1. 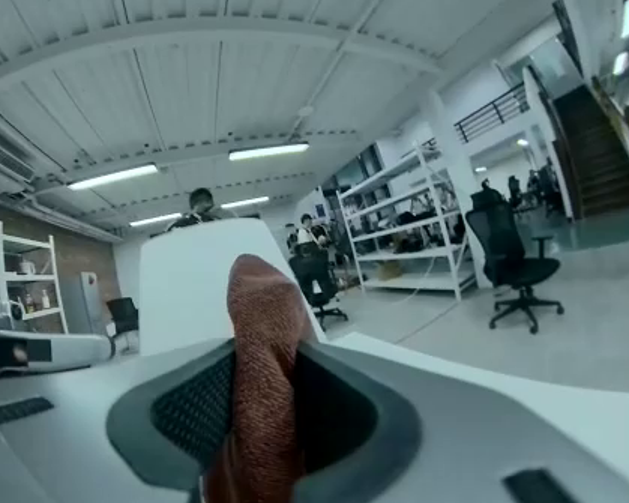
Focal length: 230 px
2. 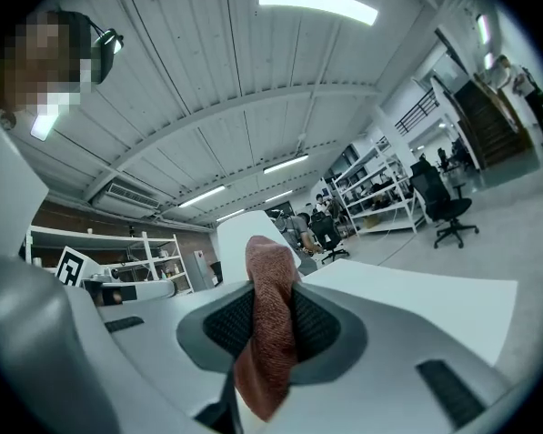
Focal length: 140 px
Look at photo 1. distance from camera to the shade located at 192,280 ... 0.16 m
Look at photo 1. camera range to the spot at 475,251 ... 2.69 m
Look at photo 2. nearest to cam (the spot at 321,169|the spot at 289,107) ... The spot at 289,107
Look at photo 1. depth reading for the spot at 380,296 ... 3.71 m
